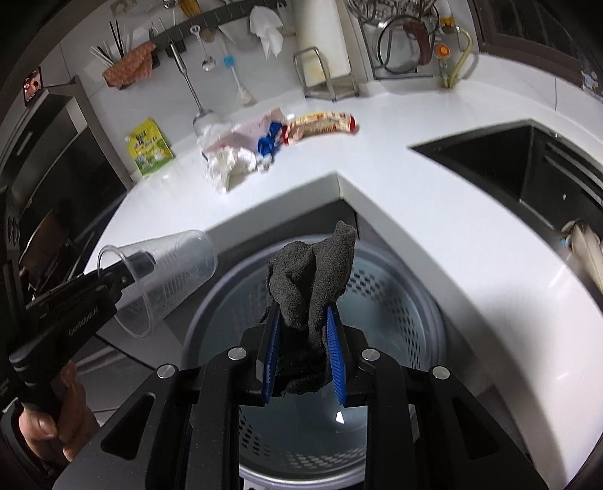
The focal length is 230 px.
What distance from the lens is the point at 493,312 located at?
96 millimetres

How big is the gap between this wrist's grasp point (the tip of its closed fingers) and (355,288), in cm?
17.8

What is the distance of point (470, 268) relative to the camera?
0.12 meters

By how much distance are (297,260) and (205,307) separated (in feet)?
0.61

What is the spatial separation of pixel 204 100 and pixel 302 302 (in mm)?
752

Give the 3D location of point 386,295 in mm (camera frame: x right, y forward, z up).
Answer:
(97, 254, -44)

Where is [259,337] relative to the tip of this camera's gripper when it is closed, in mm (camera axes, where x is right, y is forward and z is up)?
(-19, -39, 4)

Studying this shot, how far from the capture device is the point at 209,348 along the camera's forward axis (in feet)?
0.83

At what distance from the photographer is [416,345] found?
20.3cm

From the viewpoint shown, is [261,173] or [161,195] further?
[161,195]

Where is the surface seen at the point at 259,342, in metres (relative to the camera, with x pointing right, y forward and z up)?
(-0.017, 0.086, -0.034)

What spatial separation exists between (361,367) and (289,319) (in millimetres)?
49

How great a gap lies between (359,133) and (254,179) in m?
0.17

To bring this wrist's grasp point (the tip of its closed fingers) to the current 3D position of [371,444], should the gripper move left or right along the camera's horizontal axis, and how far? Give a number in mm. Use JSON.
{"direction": "right", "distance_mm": 17}

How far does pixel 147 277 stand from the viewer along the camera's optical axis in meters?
0.12

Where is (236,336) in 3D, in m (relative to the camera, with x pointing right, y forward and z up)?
(-0.092, 0.298, -0.109)

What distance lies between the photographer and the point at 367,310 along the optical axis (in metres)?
0.31

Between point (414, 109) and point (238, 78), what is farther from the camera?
point (238, 78)

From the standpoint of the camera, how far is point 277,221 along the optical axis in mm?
257

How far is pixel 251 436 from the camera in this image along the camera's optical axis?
201mm

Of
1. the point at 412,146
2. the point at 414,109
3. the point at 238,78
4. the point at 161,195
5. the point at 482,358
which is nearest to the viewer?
the point at 482,358

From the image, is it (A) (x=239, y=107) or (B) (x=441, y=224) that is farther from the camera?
(A) (x=239, y=107)

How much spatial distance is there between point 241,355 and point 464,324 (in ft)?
0.44

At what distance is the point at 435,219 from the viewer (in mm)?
153

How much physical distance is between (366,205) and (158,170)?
0.69 m

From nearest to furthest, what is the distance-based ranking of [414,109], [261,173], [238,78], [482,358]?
[482,358] < [261,173] < [414,109] < [238,78]

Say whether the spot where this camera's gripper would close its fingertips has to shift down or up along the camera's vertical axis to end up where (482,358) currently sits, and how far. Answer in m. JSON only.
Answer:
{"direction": "down", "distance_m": 0.029}
